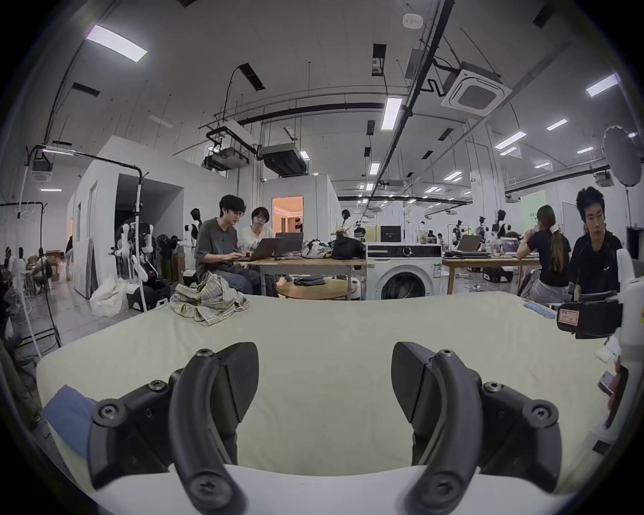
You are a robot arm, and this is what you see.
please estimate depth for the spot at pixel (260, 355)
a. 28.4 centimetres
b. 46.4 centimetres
b
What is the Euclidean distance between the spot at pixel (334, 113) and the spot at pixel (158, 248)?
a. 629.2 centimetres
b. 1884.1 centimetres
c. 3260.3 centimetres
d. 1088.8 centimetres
a
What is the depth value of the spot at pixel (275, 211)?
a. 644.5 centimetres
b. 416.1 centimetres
a
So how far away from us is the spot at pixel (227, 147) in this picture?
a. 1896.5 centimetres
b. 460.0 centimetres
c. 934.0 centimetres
b
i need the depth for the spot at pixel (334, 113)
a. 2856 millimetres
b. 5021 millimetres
b
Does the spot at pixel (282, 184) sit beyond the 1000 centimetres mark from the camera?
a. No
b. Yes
a
